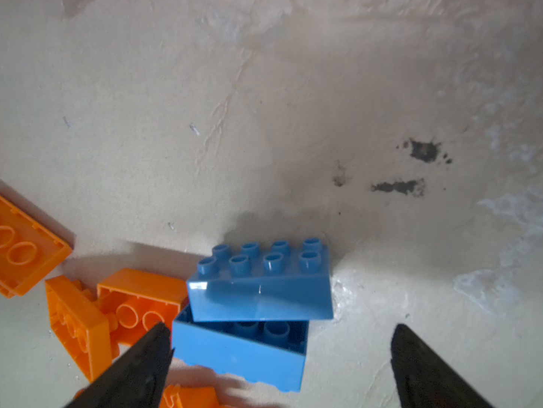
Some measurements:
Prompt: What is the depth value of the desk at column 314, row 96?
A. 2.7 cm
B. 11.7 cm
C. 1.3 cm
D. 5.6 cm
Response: B.

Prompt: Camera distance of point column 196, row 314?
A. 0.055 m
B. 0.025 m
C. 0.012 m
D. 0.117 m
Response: D.

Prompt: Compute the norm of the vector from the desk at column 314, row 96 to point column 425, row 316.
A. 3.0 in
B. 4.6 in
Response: B.

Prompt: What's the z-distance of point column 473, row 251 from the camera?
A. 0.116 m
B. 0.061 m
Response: A.

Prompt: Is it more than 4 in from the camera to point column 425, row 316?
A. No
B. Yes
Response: B.

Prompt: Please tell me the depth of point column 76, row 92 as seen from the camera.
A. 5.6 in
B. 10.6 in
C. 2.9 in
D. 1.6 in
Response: A.

